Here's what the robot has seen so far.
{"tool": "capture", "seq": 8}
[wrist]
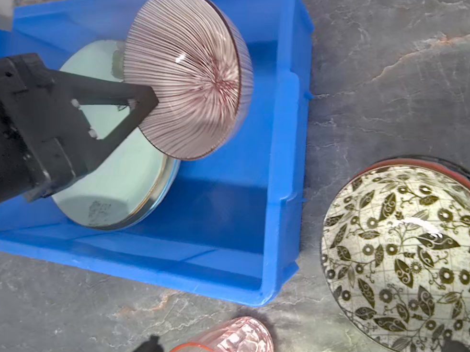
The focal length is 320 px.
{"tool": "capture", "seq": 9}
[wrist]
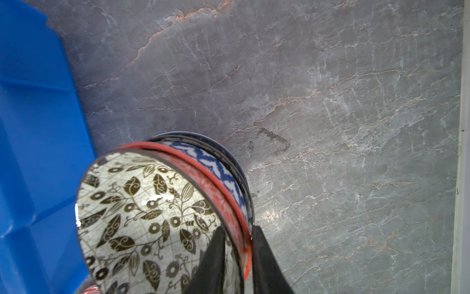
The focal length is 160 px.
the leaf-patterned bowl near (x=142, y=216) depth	13.5 cm.
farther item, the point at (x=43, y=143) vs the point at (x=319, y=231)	The point at (x=319, y=231).
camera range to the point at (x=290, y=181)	20.4 cm.
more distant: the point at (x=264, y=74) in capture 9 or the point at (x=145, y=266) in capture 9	The point at (x=264, y=74) in capture 9.
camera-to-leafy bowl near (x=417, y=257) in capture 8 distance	22.3 cm.
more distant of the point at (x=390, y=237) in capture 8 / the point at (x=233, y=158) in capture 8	The point at (x=233, y=158) in capture 8.
